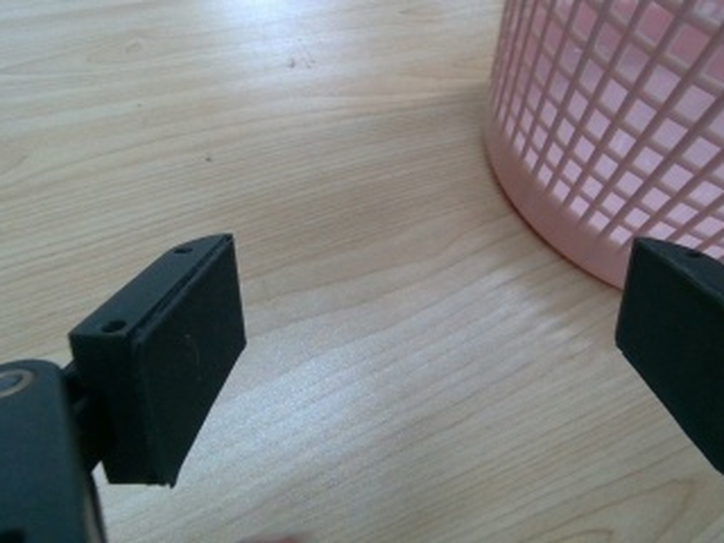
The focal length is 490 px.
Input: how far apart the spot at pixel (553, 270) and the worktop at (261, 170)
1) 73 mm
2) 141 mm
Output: 2
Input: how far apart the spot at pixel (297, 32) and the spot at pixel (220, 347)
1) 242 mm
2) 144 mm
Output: 1
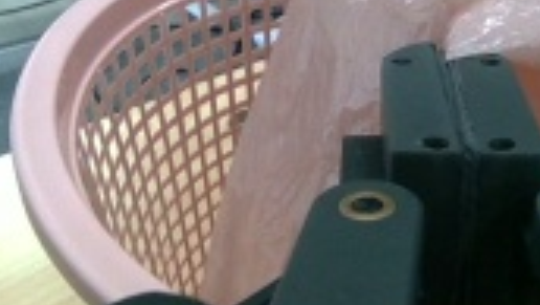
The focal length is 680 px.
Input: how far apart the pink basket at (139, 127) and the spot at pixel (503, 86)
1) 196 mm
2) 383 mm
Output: 1
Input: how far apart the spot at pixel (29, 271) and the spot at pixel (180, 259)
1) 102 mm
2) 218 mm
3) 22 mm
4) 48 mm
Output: 2
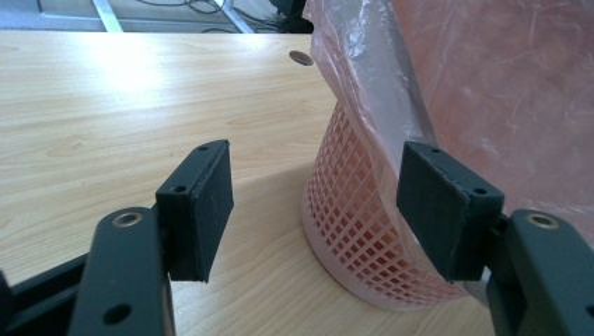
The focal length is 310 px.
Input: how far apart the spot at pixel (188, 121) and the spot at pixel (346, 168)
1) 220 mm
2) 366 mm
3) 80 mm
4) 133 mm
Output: 1
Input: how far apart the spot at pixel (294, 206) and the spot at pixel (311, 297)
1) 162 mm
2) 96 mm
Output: 2
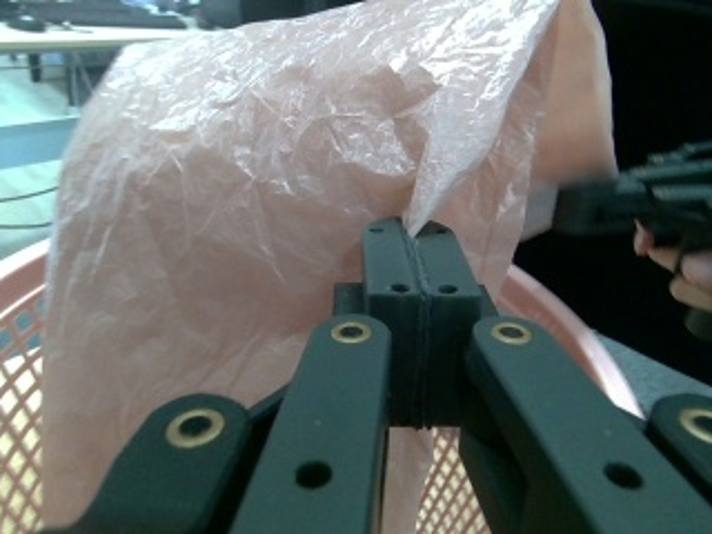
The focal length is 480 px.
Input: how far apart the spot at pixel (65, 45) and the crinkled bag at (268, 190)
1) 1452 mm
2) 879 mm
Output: 1
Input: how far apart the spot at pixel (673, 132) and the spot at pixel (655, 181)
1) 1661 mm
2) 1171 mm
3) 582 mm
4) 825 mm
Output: 4
